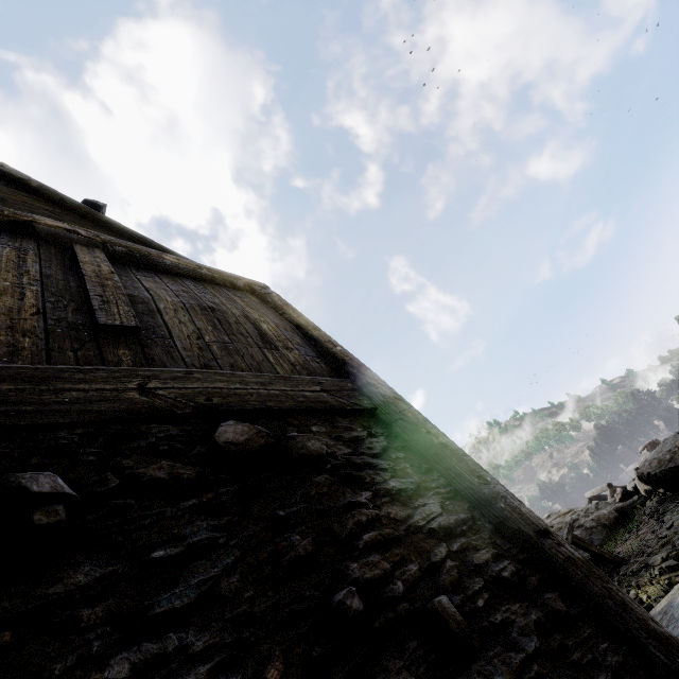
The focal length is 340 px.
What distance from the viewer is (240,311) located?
3545 mm

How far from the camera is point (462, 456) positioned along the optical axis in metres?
2.67

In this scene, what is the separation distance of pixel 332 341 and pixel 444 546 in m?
2.32

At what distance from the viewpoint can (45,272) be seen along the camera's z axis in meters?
2.55

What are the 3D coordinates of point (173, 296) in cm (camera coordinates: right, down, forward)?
(-154, -40, 314)

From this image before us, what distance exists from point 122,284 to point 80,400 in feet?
5.37

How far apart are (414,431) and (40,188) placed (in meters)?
5.08

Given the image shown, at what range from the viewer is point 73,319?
7.22 ft

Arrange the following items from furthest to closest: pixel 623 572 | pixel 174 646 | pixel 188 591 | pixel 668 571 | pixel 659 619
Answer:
pixel 623 572
pixel 668 571
pixel 659 619
pixel 188 591
pixel 174 646

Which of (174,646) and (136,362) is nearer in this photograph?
(174,646)

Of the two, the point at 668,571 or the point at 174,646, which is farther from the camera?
the point at 668,571

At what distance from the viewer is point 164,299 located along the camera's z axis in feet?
9.78

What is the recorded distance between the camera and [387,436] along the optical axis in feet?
9.00

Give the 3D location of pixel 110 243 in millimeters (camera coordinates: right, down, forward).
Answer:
(-2320, -974, 3445)

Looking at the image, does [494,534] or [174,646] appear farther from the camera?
[494,534]

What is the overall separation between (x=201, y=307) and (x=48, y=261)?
46.6 inches

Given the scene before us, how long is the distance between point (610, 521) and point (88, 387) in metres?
12.5

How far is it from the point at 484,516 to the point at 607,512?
34.8ft

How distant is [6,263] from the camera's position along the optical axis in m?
2.44

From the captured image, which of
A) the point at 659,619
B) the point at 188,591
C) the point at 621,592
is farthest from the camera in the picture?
the point at 659,619

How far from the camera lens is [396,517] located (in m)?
1.93

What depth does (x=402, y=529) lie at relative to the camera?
1.86m

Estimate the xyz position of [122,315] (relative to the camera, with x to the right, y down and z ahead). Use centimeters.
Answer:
(-147, -16, 230)
